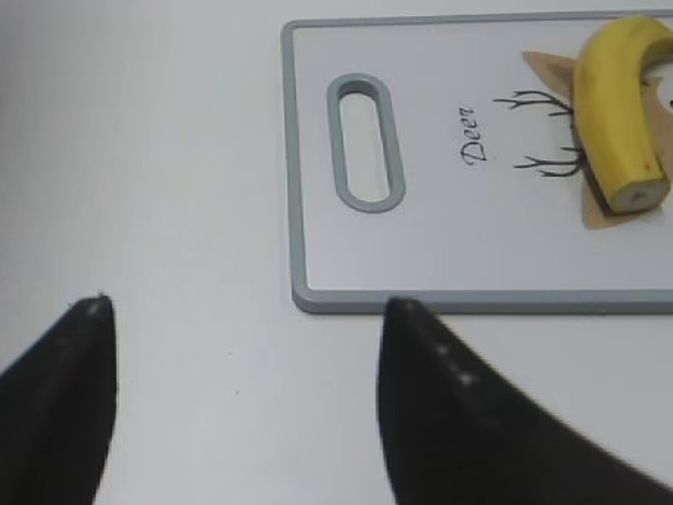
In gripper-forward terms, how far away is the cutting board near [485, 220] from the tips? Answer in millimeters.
The axial distance from the jaws to the cutting board near [485, 220] is 271 mm.
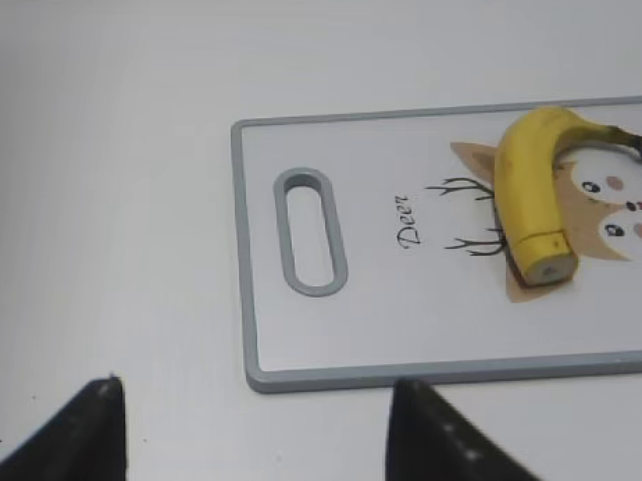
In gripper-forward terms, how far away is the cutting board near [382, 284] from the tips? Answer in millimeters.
The axial distance from the jaws to the cutting board near [382, 284] is 290 mm.
